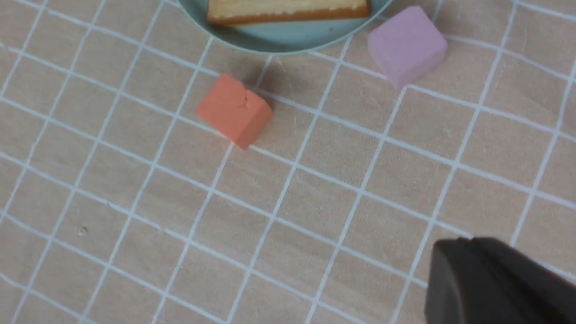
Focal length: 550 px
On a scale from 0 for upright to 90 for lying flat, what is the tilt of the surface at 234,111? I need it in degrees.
87°
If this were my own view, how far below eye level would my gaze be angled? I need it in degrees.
78°
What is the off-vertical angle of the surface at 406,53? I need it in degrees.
88°
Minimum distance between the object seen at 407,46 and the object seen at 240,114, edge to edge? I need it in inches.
2.9 inches
